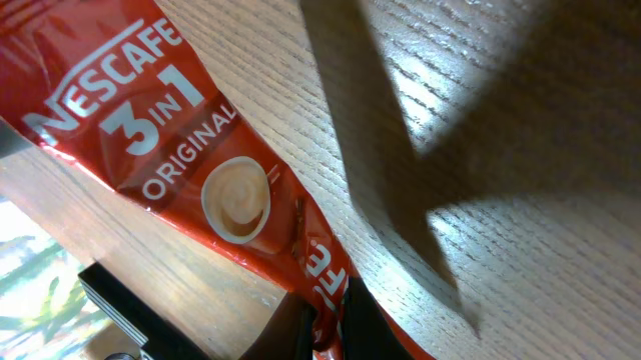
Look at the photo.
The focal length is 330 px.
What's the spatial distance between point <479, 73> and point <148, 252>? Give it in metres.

0.252 m.

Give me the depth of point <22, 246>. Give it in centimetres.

68.2 cm.

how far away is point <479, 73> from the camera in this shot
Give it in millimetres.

69 mm.

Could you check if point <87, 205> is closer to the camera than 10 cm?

Nope.

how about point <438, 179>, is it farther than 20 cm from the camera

Nope.

